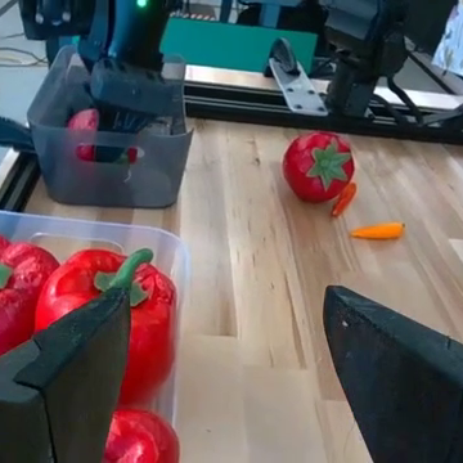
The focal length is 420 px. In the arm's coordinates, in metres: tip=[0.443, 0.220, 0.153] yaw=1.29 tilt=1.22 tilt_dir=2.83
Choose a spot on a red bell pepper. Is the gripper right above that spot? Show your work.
Red bell pepper: pixel (142, 443)
Going straight down, the gripper lands: below the image
Offset right in the image ≈ -0.025 m
Offset up in the image ≈ -0.003 m
Image right, in the arm's axes = (cos(yaw), sin(yaw)) = (cos(1.29), sin(1.29)) = (0.277, 0.961)
Image up, in the arm's axes = (-sin(yaw), cos(yaw)) = (-0.961, 0.277)
Move = offset right × image right + offset up × image up = -0.025 × (0.277, 0.961) + (-0.003) × (-0.961, 0.277) = (-0.004, -0.025) m
New position = tip + move = (0.443, 0.220) + (-0.004, -0.025) = (0.439, 0.195) m
Length of the move = √((-0.004)² + (-0.025)²) = 0.025 m
Lined up (within 0.02 m)? 0.025 ≥ 0.02, so no
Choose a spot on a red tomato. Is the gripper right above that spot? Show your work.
Red tomato: pixel (318, 162)
Going straight down, the gripper lands: below the image
Offset right in the image ≈ 0.112 m
Offset up in the image ≈ 0.269 m
Image right, in the arm's axes = (cos(yaw), sin(yaw)) = (cos(1.29), sin(1.29)) = (0.277, 0.961)
Image up, in the arm's axes = (-sin(yaw), cos(yaw)) = (-0.961, 0.277)
Move = offset right × image right + offset up × image up = 0.112 × (0.277, 0.961) + 0.269 × (-0.961, 0.277) = (-0.227, 0.182) m
New position = tip + move = (0.443, 0.220) + (-0.227, 0.182) = (0.216, 0.402) m
Length of the move = √((-0.227)² + 0.182²) = 0.291 m
Lined up (within 0.02 m)? 0.291 ≥ 0.02, so no
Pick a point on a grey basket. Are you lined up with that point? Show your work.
Grey basket: pixel (84, 181)
Going straight down, the gripper lands: below the image
Offset right in the image ≈ -0.099 m
Offset up in the image ≈ 0.234 m
Image right, in the arm's axes = (cos(yaw), sin(yaw)) = (cos(1.29), sin(1.29)) = (0.277, 0.961)
Image up, in the arm's axes = (-sin(yaw), cos(yaw)) = (-0.961, 0.277)
Move = offset right × image right + offset up × image up = -0.099 × (0.277, 0.961) + 0.234 × (-0.961, 0.277) = (-0.252, -0.030) m
New position = tip + move = (0.443, 0.220) + (-0.252, -0.030) = (0.191, 0.190) m
Length of the move = √((-0.252)² + (-0.030)²) = 0.254 m
Lined up (within 0.02 m)? 0.254 ≥ 0.02, so no
